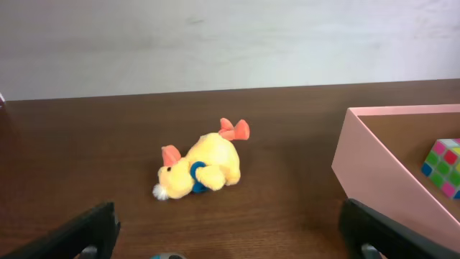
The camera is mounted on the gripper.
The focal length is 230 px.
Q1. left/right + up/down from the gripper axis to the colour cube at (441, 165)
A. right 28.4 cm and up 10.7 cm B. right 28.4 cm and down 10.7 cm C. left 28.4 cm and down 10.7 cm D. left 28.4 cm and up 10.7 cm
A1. B

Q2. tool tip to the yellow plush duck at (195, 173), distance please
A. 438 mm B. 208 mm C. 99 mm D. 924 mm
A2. B

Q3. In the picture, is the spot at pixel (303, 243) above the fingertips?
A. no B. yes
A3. A

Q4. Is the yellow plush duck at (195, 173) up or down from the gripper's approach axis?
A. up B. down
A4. B

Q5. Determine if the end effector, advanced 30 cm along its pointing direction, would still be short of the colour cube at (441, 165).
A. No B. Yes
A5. A

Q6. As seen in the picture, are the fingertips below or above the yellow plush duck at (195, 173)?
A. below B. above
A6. A

